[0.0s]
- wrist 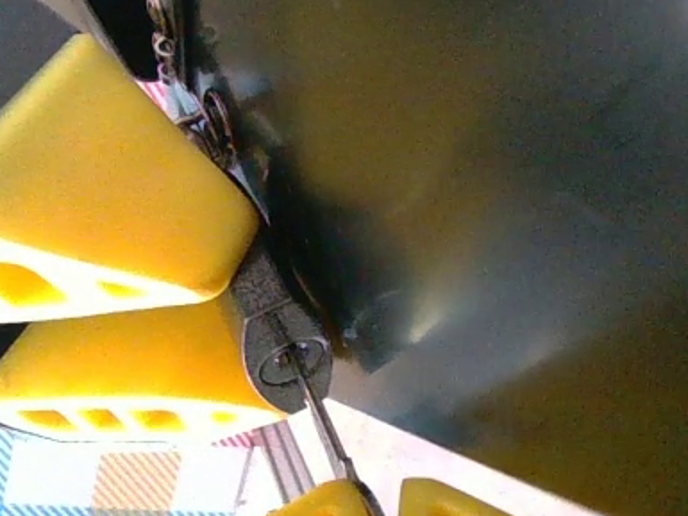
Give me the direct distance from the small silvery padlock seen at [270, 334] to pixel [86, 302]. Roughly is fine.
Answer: About 26 millimeters.
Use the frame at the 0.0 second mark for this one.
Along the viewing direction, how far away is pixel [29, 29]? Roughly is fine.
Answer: The depth is 101 millimeters.
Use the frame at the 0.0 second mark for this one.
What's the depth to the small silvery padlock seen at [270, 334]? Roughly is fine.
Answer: Somewhere near 104 millimeters.
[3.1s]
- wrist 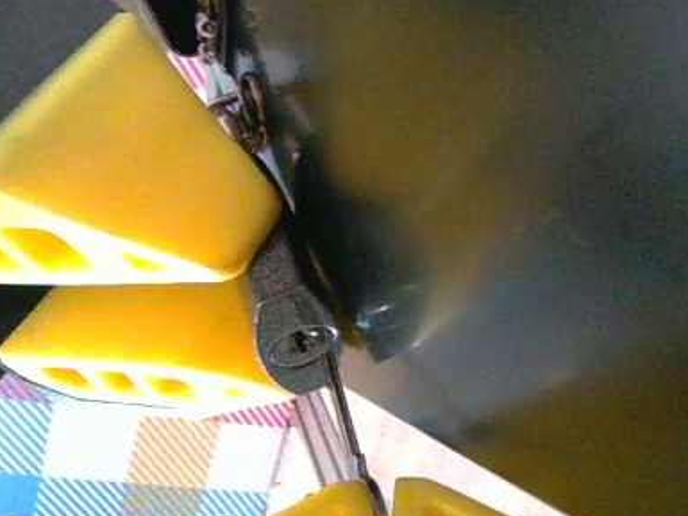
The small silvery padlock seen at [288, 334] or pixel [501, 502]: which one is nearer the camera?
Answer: The small silvery padlock seen at [288, 334], it seems.
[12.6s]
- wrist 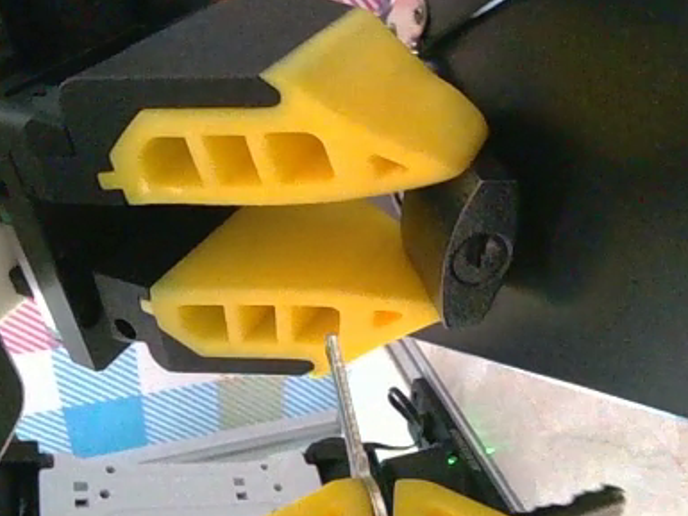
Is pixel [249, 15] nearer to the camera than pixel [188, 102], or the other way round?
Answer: Going with pixel [188, 102].
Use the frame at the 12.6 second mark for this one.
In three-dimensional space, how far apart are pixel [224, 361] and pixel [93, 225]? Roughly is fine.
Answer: ~40 millimeters
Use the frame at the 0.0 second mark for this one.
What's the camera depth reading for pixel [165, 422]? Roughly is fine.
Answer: 126 millimeters, roughly.
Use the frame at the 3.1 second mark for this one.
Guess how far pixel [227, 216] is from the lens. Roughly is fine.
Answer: It's roughly 102 millimeters from the lens.
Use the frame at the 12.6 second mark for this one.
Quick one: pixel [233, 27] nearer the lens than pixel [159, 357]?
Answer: Yep.
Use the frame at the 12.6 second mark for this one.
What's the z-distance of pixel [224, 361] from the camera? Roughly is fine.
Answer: Depth: 155 millimeters.
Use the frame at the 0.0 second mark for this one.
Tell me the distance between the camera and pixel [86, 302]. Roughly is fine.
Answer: 97 millimeters.
